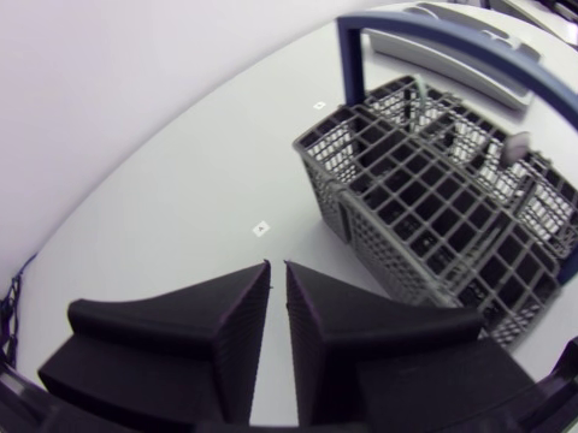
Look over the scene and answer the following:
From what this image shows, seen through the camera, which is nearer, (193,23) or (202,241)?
(202,241)

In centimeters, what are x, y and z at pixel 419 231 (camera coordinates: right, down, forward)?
(7.9, 1.0, 15.1)

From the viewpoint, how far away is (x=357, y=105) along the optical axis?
0.710 ft

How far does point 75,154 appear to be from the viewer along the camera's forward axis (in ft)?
1.410

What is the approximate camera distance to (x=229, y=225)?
1.126 feet

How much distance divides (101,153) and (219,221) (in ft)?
1.178

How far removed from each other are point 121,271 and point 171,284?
0.109m

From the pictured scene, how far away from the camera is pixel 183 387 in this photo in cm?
3.4

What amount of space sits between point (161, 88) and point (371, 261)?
526 millimetres

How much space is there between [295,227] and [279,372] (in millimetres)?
162

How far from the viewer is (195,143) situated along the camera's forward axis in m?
0.458

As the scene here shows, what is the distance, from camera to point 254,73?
541mm

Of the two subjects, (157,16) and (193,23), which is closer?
(157,16)

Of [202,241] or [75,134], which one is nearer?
[202,241]

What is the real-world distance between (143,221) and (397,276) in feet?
1.226

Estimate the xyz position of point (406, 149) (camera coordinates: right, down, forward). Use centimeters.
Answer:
(8.8, -4.9, 18.7)

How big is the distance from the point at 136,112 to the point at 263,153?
317 mm

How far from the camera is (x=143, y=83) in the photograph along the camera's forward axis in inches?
17.83

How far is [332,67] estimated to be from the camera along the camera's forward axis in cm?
47.8

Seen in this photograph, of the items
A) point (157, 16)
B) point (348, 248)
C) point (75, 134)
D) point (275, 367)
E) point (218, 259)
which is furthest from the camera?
point (75, 134)

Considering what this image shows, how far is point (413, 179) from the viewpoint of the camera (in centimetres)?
17.0

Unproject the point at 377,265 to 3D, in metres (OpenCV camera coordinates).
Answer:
(0.074, 0.042, 0.219)

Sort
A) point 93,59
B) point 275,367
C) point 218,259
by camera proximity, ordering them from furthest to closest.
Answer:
point 93,59, point 218,259, point 275,367
